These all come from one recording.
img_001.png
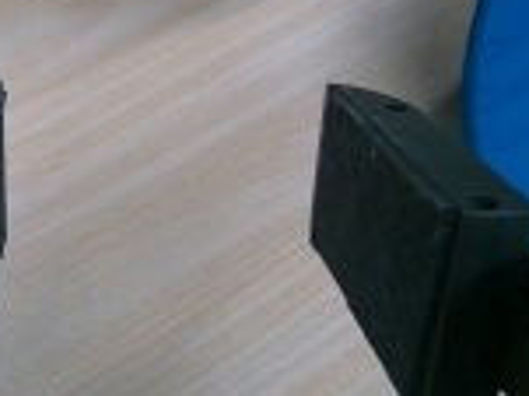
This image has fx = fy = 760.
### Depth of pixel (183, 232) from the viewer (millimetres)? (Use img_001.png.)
Approximately 165 mm

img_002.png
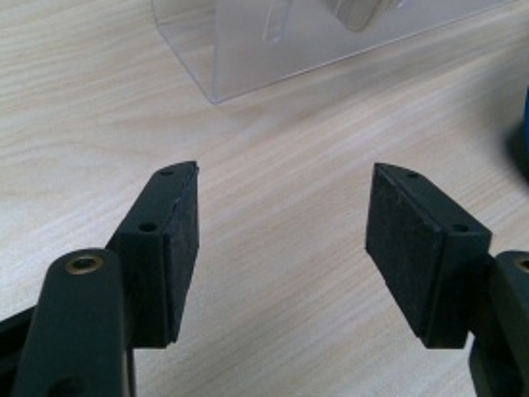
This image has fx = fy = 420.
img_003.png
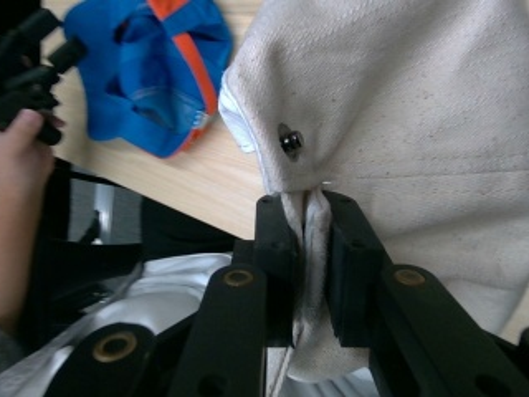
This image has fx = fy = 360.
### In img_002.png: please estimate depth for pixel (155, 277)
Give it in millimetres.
Approximately 78 mm

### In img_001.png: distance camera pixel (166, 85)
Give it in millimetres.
Approximately 183 mm

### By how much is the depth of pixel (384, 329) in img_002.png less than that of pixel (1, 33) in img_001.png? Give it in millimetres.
26 mm

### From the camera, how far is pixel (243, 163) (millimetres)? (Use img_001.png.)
Approximately 178 mm

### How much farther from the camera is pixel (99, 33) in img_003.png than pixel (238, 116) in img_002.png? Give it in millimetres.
230 mm

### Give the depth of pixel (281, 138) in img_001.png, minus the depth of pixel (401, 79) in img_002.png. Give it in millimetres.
-38 mm

